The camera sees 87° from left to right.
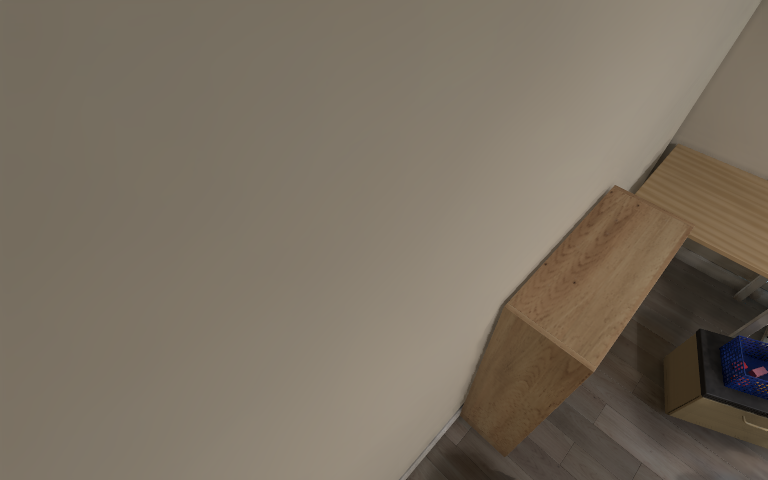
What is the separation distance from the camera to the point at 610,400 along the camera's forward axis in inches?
82.98

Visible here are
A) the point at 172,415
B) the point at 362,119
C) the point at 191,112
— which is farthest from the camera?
the point at 172,415

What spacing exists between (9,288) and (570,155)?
85.4 centimetres

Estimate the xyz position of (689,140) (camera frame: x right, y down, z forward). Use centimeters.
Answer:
(167.0, -54.4, 220.3)

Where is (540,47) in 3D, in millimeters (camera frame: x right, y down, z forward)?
(174, -214, 447)

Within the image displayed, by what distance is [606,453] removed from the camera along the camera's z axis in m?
1.96

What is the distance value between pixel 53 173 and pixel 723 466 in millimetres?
2698

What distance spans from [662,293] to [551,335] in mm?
1853

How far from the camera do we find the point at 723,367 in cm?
182.4

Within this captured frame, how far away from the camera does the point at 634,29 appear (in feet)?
2.16

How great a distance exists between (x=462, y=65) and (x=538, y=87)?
0.647ft

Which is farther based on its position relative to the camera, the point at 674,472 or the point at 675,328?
the point at 675,328

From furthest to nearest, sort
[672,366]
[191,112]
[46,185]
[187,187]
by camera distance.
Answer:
[672,366], [187,187], [191,112], [46,185]

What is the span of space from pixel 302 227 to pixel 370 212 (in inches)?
3.23

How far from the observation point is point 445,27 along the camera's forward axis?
311mm

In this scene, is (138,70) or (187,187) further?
(187,187)

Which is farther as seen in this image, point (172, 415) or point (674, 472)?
point (674, 472)

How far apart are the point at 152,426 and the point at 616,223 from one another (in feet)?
4.72

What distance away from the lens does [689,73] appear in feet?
4.48

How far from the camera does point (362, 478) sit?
114.0 cm

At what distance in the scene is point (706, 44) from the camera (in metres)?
1.28

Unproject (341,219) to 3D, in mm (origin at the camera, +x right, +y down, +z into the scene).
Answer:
(-37, -18, 353)

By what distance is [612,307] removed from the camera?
1171 mm
